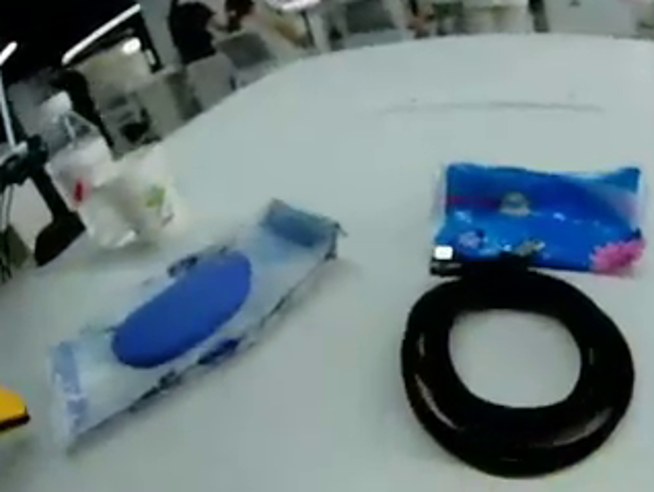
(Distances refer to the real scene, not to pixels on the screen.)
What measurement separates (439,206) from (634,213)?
0.137 metres

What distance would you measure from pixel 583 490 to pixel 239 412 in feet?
0.526

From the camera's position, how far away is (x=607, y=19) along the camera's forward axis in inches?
93.42

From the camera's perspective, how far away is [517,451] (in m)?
0.136

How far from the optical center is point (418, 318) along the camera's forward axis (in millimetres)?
201

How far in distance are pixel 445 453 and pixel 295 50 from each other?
302.2 centimetres

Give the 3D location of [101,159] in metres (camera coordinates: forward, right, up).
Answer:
(0.394, -0.225, 0.097)

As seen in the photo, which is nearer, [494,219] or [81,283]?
[494,219]

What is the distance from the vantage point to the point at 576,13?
7.918ft

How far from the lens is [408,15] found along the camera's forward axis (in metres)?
2.660

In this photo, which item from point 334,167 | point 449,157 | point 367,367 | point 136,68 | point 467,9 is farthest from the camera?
point 136,68

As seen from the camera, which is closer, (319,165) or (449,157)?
(449,157)

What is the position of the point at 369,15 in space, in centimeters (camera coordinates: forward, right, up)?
(256.7, 25.3, 153.3)

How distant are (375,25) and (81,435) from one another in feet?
9.486

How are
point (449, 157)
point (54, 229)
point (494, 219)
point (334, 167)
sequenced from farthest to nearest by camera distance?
point (54, 229), point (334, 167), point (449, 157), point (494, 219)

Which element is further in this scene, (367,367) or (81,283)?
(81,283)

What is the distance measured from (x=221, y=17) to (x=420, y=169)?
2886mm

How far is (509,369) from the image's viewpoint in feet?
0.577

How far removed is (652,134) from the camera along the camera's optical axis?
1.089 ft

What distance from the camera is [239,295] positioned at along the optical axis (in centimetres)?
26.3

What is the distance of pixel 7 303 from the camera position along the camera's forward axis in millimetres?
446

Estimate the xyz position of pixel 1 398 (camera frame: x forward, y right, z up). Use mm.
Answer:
(194, -196, -78)

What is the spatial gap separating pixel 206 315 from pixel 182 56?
3546mm
